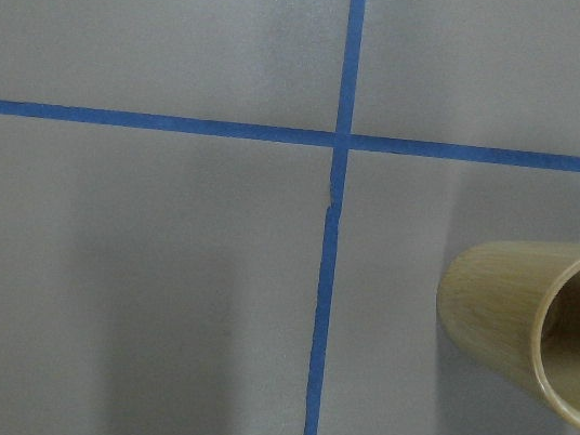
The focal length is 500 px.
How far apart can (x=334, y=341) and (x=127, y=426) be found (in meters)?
0.15

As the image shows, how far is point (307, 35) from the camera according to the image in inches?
13.40

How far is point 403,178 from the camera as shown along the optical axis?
0.34 meters

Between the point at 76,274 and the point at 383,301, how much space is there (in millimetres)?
211

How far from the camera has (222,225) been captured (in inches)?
13.36

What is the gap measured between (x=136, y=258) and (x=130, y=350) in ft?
0.21

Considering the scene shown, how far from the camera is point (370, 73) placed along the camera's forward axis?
34.1 centimetres

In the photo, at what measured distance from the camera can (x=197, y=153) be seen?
0.34 meters

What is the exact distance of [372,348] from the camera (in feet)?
1.11

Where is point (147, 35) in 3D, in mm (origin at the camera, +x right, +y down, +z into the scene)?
(-97, -124, 339)

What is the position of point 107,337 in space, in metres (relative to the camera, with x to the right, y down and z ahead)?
(-0.125, 0.082, 0.338)

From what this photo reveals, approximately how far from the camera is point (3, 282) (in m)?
0.34

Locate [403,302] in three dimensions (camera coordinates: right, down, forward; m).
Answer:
(0.076, 0.057, 0.340)

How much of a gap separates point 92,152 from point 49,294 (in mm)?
103

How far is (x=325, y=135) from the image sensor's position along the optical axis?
0.34 meters

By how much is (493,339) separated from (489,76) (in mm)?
178

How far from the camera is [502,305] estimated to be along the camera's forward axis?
10.02 inches

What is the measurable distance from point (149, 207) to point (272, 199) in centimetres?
8.4
